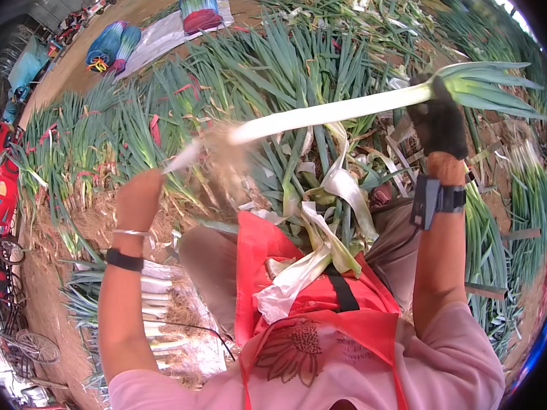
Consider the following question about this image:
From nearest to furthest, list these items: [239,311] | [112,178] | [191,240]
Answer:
1. [239,311]
2. [191,240]
3. [112,178]

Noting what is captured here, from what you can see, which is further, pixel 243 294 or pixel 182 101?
pixel 182 101

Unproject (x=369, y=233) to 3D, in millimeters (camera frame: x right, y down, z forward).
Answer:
(329, 98, 660)

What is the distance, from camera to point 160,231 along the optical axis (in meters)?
0.881

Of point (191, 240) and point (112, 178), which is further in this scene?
point (112, 178)

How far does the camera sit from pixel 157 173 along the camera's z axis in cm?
30.8

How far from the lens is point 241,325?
1.230 ft

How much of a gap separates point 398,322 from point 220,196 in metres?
0.756

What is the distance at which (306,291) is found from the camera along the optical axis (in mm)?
396

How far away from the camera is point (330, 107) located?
9.08 inches

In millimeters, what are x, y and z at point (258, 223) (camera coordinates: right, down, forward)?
(-37, 44, 515)

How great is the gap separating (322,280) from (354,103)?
1.205 ft

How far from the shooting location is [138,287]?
0.253 metres

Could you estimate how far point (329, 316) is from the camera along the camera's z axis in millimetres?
217

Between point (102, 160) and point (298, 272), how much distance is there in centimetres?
111.2

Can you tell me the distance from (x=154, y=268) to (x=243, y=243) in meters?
0.739

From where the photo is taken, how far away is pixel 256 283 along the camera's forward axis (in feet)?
1.422

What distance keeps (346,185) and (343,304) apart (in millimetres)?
376

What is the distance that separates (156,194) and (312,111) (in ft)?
0.889

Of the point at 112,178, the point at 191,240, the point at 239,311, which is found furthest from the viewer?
the point at 112,178

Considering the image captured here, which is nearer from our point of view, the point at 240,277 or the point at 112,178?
the point at 240,277

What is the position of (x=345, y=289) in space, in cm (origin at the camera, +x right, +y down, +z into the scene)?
(14.6, 16.8, 37.7)

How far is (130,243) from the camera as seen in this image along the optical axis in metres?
0.265
